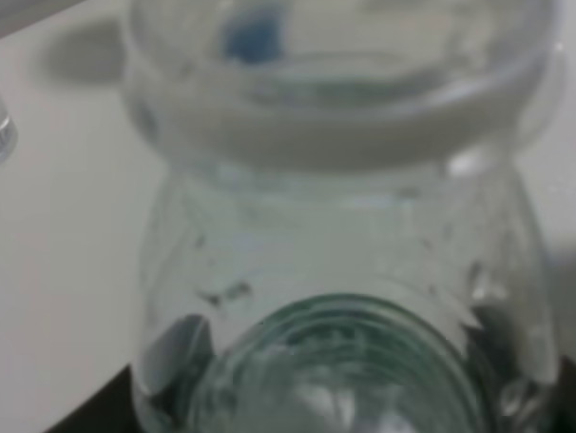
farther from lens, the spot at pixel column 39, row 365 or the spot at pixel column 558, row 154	spot at pixel column 558, row 154
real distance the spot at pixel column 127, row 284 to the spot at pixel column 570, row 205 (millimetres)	162
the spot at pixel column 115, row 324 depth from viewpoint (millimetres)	181
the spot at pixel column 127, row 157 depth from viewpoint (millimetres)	248
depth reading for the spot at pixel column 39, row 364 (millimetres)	170
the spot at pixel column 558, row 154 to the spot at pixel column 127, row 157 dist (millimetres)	180
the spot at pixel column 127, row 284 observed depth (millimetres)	195
